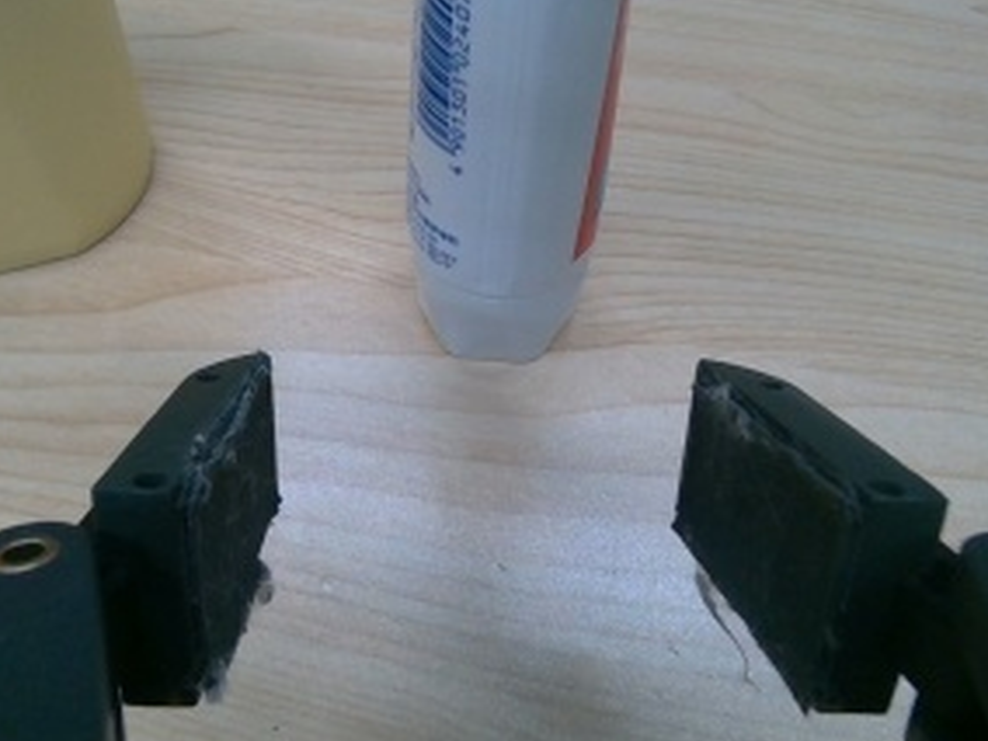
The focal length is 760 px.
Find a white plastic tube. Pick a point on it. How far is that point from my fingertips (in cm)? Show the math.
Where the fingertips would meet: pixel (479, 429), depth ≈ 11.2 cm
White plastic tube: pixel (520, 29), depth ≈ 10.6 cm
Forward = object depth − fingertip depth = 10.6 − 11.2 = -0.6 cm
Right of the fingertips ≈ 0.5 cm
Down from the fingertips ≈ -5.7 cm
Total distance = √(forward² + right² + down²) = √((-0.6)² + 0.5² + (-5.7)²) = 5.8 cm
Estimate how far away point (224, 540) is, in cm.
8.0
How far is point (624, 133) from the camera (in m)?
0.21
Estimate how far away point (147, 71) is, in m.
0.23
